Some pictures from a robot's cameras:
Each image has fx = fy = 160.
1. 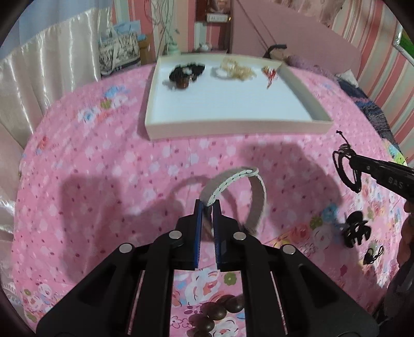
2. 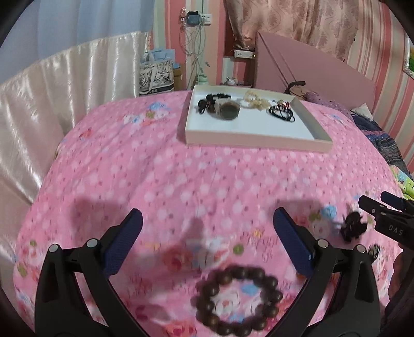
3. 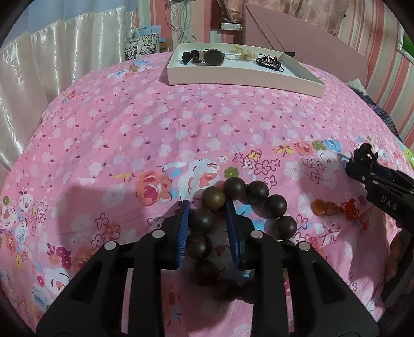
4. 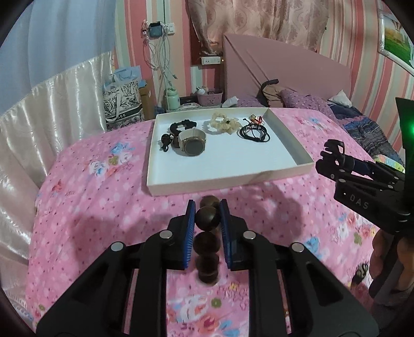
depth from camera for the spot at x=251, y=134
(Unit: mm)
393
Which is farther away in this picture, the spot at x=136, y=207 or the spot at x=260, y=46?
spot at x=260, y=46
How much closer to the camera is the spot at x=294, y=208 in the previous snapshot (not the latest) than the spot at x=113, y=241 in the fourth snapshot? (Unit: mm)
76
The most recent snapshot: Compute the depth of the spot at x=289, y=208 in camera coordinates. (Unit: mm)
249
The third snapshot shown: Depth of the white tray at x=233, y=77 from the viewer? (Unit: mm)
245
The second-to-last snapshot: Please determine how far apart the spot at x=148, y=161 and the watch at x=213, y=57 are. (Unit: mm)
273
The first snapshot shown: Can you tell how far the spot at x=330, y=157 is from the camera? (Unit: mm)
227
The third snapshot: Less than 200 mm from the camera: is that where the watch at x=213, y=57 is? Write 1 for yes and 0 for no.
0
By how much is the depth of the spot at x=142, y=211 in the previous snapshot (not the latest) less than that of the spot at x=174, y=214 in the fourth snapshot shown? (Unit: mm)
124
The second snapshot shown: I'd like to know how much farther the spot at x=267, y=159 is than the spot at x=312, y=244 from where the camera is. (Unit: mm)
217
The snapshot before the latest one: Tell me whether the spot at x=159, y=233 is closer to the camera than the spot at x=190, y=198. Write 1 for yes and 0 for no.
1
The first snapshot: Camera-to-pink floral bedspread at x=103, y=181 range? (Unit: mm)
176
